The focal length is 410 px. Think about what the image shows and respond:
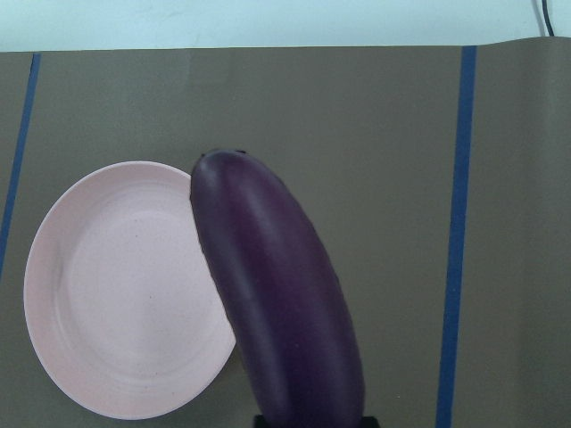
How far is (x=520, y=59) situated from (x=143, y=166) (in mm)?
285

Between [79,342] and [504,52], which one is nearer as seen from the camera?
[504,52]

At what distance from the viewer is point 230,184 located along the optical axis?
12.0 centimetres

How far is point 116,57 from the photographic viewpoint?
37.8 cm

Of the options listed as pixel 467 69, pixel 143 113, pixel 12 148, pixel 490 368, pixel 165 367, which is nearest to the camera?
pixel 490 368

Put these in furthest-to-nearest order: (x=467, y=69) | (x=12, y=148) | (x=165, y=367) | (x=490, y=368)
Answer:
(x=12, y=148)
(x=165, y=367)
(x=467, y=69)
(x=490, y=368)

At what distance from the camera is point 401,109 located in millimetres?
305

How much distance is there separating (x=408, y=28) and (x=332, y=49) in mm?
117

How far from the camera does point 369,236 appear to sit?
30.0 cm

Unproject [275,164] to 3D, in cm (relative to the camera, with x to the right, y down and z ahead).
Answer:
(-0.8, -4.0, 32.5)

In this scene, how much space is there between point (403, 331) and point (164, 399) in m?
0.19

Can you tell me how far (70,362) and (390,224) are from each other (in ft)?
0.90

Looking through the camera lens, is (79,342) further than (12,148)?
No

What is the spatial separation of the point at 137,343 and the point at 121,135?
0.590ft

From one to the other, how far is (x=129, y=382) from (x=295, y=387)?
0.854 feet

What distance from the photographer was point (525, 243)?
0.27m

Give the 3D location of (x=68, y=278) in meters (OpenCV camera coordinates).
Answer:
(-0.181, 0.053, 0.345)

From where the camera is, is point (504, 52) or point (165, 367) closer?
point (504, 52)

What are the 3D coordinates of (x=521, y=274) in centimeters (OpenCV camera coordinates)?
(15.5, 3.8, 27.2)

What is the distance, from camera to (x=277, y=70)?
13.15 inches

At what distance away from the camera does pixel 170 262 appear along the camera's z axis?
1.096 feet

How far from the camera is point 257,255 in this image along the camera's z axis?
0.12m

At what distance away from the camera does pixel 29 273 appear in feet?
1.09
